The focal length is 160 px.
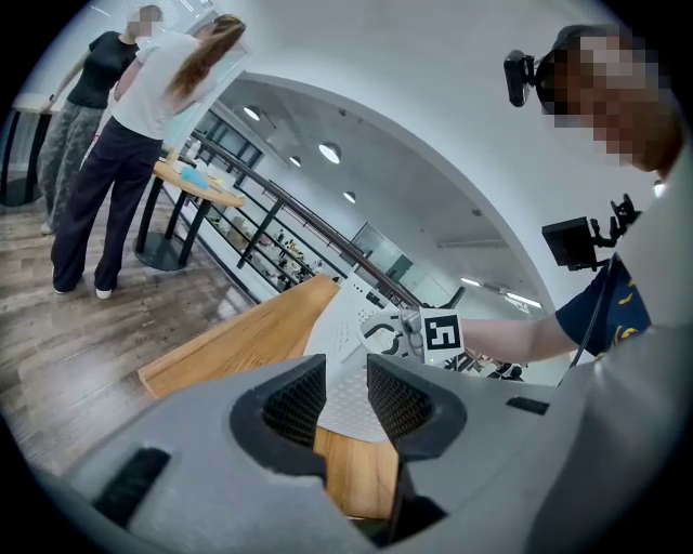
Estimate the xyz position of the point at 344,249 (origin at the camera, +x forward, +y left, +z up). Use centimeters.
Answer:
(138.4, 0.5, 21.2)

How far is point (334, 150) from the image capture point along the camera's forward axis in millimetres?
2657

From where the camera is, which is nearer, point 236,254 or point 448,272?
point 236,254

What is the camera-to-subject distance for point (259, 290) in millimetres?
1547

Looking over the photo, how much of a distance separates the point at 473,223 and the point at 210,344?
4755 mm

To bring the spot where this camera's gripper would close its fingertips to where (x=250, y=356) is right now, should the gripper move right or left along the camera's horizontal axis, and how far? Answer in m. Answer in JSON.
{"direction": "left", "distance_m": 0.193}

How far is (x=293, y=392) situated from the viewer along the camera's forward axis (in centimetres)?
7.0

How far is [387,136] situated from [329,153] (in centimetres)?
135.4

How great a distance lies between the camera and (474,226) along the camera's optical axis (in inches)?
132.64

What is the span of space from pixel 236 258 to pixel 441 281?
6.48 m

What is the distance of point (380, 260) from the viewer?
6470mm

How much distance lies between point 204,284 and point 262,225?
75.8 centimetres

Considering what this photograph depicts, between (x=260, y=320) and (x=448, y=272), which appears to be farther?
(x=448, y=272)

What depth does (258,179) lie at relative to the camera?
1.37 metres

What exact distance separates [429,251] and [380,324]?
6.35 meters

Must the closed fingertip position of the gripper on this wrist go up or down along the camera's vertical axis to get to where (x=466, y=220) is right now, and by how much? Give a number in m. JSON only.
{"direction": "up", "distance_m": 1.405}

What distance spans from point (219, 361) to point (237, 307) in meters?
1.28

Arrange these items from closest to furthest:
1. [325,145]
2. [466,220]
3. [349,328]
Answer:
[349,328] < [325,145] < [466,220]

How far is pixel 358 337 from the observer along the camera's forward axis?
7.25 inches

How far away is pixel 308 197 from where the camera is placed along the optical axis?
6164 millimetres

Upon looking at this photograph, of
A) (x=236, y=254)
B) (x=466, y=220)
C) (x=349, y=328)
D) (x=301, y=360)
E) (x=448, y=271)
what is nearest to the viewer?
(x=301, y=360)

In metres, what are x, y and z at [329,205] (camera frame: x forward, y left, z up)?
(6.215, 0.625, 2.765)

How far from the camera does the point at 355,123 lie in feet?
9.70

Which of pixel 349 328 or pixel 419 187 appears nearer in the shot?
pixel 349 328

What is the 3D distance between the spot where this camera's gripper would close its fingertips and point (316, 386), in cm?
3.7

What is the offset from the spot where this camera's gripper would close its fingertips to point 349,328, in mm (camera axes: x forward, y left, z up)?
(118, 3, -25)

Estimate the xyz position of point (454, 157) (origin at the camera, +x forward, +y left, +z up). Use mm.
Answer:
(1095, -955, 1028)
